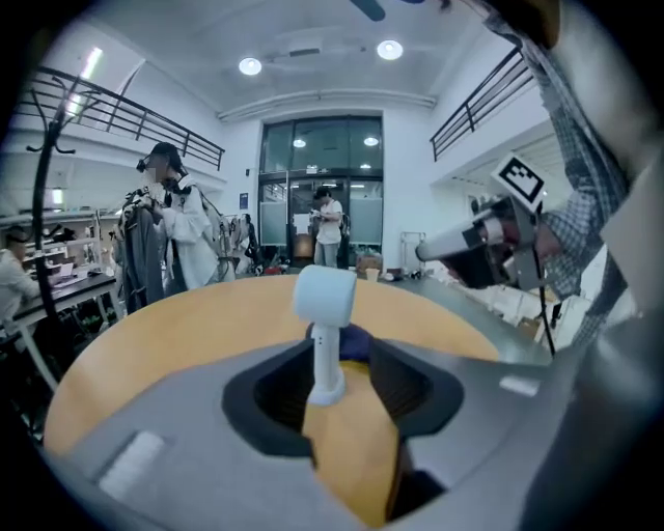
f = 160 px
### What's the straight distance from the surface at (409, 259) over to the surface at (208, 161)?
~5.57 m.

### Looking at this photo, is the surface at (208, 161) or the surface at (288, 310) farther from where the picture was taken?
The surface at (208, 161).

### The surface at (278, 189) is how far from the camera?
~3.75 m.

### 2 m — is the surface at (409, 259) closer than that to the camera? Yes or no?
No.

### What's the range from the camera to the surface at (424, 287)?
~2.68 m.

